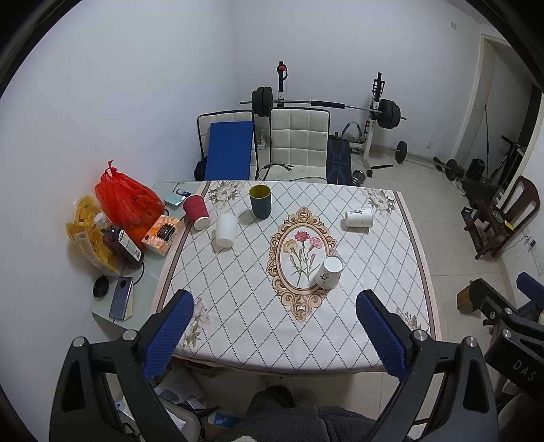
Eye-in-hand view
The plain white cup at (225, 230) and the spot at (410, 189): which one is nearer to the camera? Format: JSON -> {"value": "plain white cup at (225, 230)"}
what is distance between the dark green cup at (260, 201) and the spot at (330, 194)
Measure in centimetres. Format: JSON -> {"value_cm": 31}
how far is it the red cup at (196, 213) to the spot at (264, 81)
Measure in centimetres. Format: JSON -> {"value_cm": 202}
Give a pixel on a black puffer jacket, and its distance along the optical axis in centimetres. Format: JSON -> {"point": null, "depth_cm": null}
